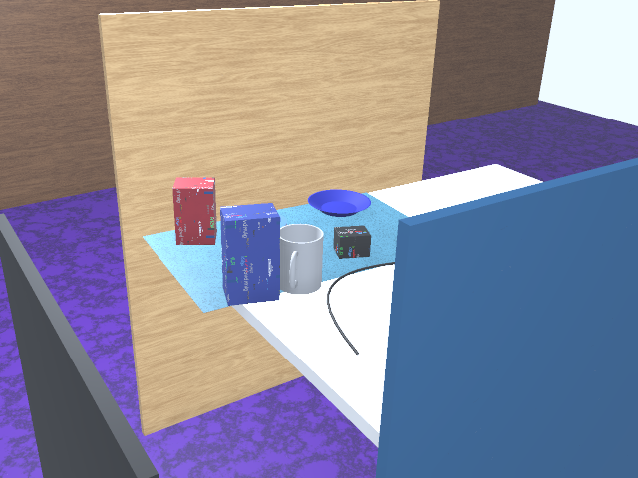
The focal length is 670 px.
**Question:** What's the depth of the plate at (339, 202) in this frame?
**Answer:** In this image, the depth of the plate at (339, 202) is roughly 1.6 metres.

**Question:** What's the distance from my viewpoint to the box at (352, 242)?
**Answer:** The distance from the camera to the box at (352, 242) comes out to 1.4 metres.

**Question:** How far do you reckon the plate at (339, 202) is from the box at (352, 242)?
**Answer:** The distance separating the plate at (339, 202) and the box at (352, 242) is roughly 0.3 metres.

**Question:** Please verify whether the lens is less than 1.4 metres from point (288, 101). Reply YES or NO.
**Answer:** NO

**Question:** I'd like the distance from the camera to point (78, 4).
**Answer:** In this image, the depth of point (78, 4) is roughly 3.4 metres.

